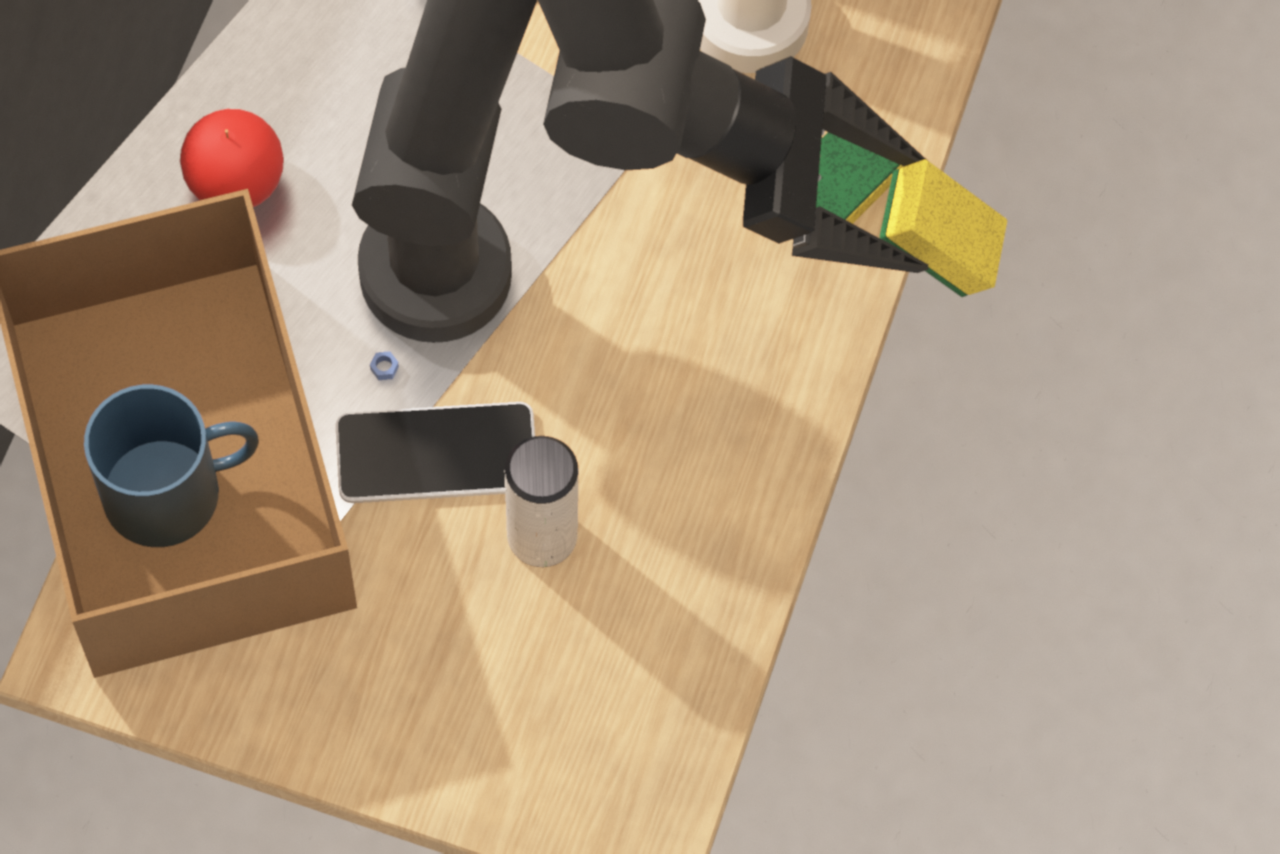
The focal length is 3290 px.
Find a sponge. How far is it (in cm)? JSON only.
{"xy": [944, 228], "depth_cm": 231.6}
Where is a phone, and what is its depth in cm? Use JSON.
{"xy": [428, 451], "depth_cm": 249.2}
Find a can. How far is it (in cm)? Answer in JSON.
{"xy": [542, 500], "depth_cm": 234.6}
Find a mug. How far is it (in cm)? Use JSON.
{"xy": [158, 464], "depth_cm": 248.3}
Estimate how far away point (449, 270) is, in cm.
248.0
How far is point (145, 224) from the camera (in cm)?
244.7
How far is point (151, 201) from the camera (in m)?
2.580
